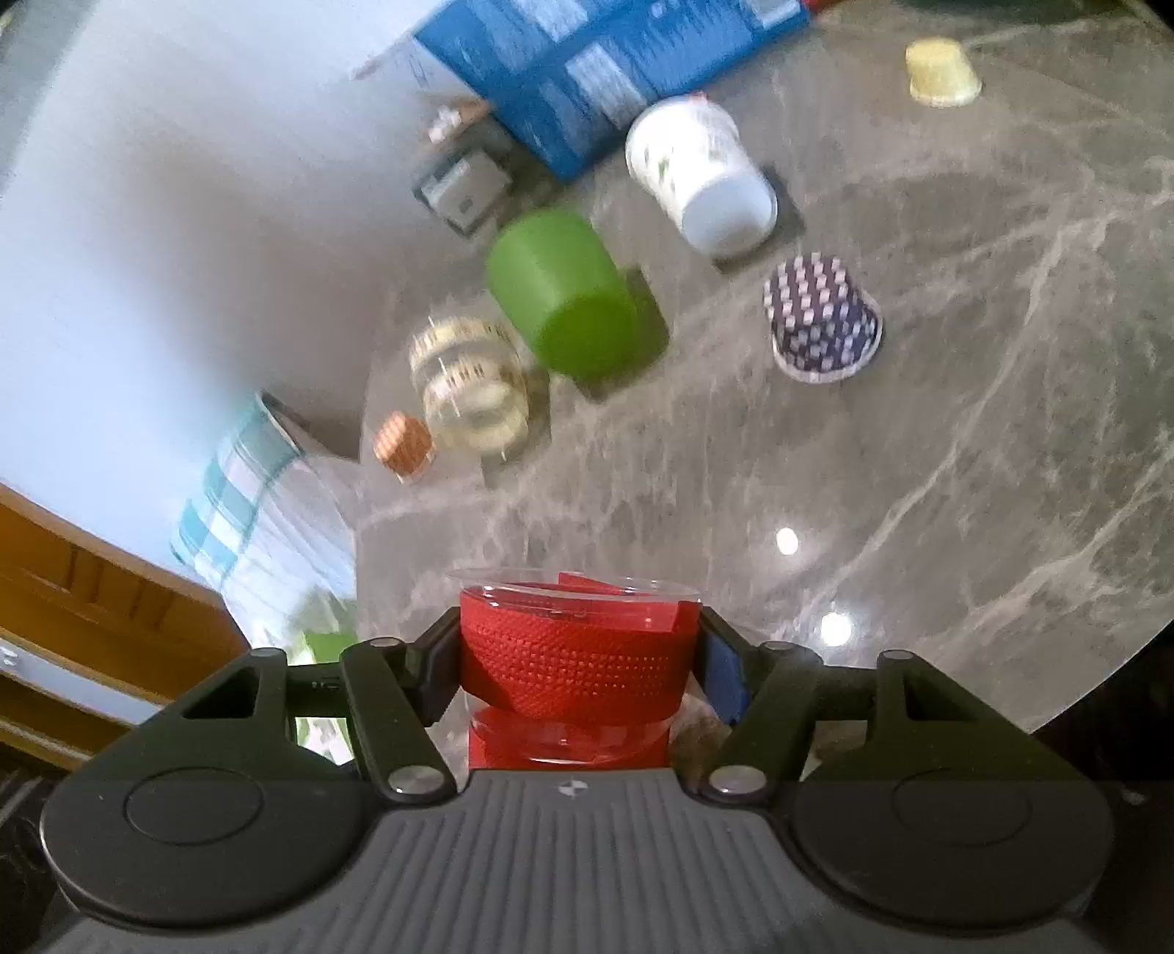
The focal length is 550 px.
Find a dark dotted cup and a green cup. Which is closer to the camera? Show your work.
Dark dotted cup: pixel (825, 326), depth ≈ 17.6 cm
Green cup: pixel (556, 282), depth ≈ 24.6 cm
Compare the depths: 17.6 < 24.6
Answer: dark dotted cup
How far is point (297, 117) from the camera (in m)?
0.490
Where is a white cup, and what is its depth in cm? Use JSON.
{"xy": [687, 153], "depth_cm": 22.5}
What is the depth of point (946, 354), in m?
0.162
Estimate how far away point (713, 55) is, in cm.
35.2
